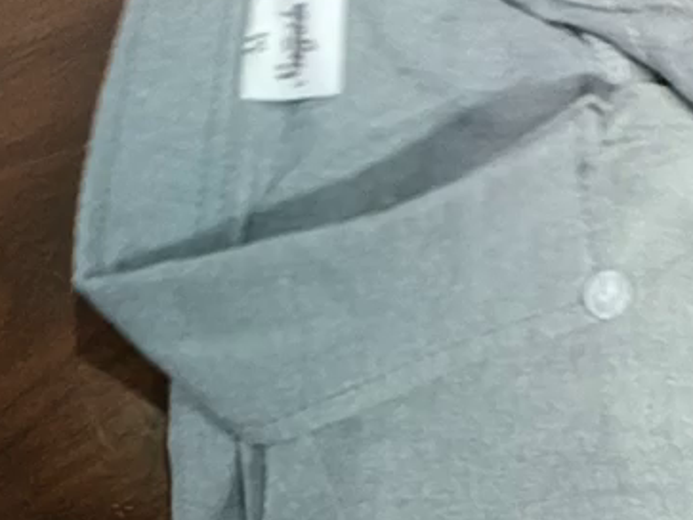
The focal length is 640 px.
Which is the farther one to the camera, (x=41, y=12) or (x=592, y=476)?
(x=41, y=12)

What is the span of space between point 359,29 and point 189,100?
47mm

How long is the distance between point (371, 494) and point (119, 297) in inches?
2.62

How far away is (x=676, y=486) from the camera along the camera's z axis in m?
0.133

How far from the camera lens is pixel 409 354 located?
5.32 inches

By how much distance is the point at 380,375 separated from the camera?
13.4 cm

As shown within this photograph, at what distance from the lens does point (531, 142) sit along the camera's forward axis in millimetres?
155

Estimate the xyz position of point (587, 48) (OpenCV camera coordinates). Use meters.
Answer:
(0.070, -0.062, 0.173)

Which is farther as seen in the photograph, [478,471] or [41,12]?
[41,12]

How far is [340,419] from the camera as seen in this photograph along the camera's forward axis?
13.3 cm

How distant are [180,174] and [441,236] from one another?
0.059 metres

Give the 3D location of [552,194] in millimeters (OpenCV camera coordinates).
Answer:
(51, -17, 152)

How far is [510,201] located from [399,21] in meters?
0.056

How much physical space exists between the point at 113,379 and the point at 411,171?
0.276ft

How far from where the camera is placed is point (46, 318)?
14.0 centimetres

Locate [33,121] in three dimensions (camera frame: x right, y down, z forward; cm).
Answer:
(-8.2, -3.8, 15.3)

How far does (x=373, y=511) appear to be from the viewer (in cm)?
12.7

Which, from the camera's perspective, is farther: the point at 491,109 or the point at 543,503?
the point at 491,109

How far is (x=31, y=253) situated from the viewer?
14.3 cm

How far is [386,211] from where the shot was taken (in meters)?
0.136

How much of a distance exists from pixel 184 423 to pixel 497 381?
70 mm
